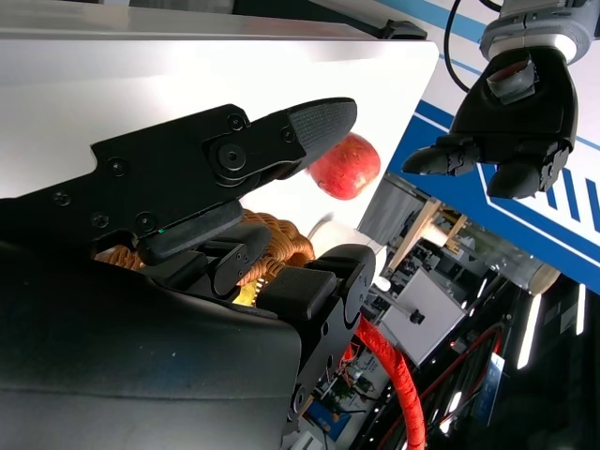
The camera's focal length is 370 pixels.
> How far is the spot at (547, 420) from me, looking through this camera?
135.0 in
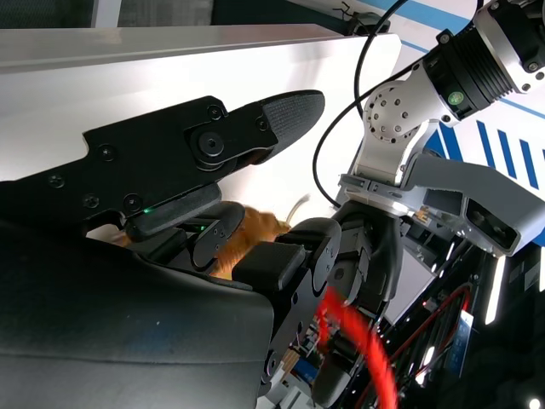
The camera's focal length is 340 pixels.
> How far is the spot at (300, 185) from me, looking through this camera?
20.7 in
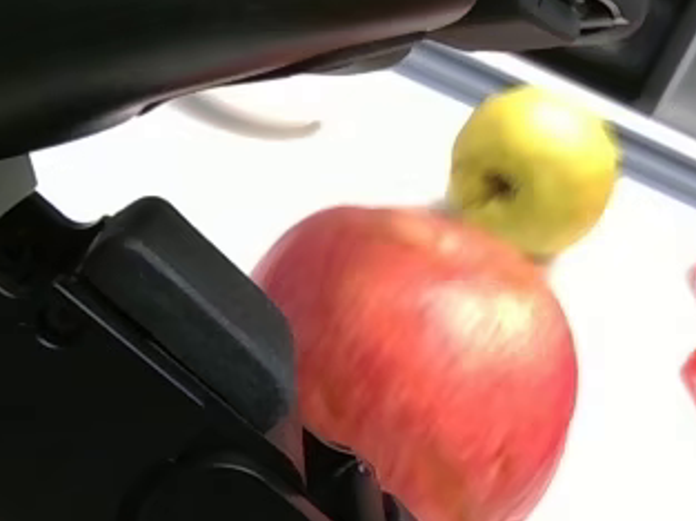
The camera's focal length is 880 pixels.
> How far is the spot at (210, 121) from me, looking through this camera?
12.8 in
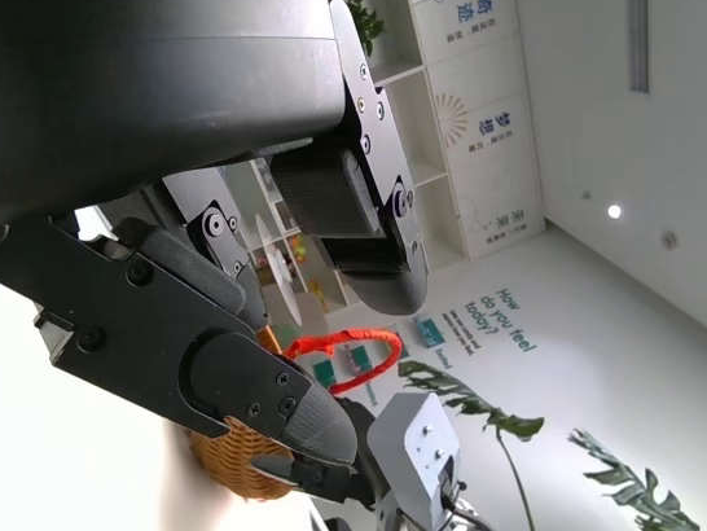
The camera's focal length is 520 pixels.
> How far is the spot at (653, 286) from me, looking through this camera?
132.6 in
